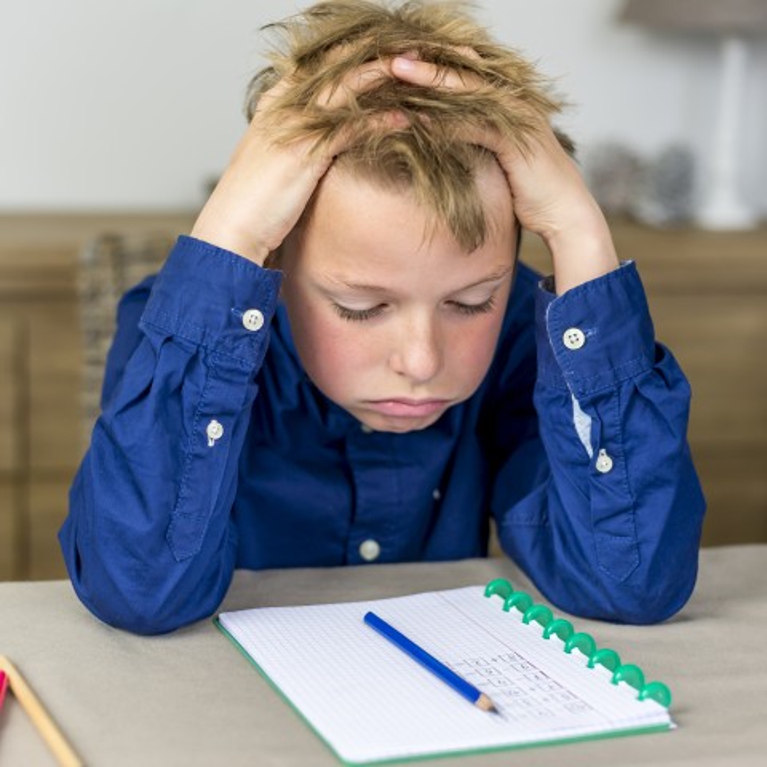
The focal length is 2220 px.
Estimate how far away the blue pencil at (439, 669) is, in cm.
94.4
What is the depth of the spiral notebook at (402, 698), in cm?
94.0
